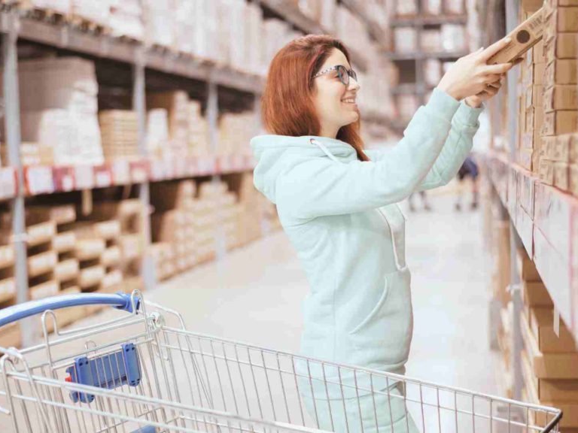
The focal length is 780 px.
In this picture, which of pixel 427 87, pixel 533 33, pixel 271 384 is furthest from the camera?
pixel 427 87

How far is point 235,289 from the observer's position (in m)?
5.76

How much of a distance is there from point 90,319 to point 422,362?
7.06ft

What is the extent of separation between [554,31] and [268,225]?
8099 mm

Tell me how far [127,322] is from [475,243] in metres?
6.98

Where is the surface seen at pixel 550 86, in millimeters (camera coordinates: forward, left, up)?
(1270, -428, 214)

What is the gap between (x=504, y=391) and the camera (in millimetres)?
3037

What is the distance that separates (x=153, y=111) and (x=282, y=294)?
6.14 ft

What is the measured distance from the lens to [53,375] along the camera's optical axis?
162cm

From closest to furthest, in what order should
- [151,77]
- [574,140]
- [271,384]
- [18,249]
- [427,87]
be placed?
[574,140]
[271,384]
[18,249]
[151,77]
[427,87]

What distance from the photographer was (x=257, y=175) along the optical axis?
1845 millimetres

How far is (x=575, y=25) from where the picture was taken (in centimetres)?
122

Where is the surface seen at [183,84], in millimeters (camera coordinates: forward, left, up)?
(8078, 1098, 1372)

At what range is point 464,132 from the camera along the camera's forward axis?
1.84 meters

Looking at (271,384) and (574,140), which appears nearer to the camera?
(574,140)

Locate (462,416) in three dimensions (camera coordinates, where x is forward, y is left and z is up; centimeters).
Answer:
(293, -66, -76)

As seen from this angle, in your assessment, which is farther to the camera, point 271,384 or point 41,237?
point 41,237

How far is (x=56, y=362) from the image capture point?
1678 millimetres

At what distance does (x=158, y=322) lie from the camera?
1873mm

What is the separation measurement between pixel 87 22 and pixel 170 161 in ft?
5.66

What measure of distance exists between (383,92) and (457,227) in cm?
656

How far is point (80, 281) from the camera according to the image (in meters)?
4.97
